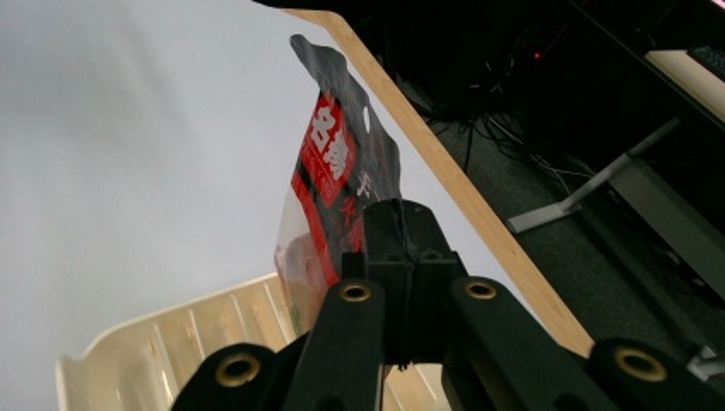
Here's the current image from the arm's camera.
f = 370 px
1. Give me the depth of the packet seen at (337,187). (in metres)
In camera coordinates, the packet seen at (337,187) has a depth of 0.131 meters.
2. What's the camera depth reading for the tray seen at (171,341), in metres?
The tray seen at (171,341) lies at roughly 0.271 meters from the camera.
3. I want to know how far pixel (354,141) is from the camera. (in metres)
The scene depth at pixel (354,141) is 0.120 meters.
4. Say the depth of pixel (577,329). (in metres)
Pixel (577,329) sits 0.449 meters from the camera.
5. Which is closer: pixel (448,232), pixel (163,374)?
Between pixel (448,232) and pixel (163,374), the one closer to the camera is pixel (163,374).
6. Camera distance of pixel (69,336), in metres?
Pixel (69,336) appears at a camera distance of 0.257 meters.
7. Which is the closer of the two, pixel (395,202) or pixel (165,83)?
The nearer to the camera, of pixel (395,202) and pixel (165,83), is pixel (395,202).
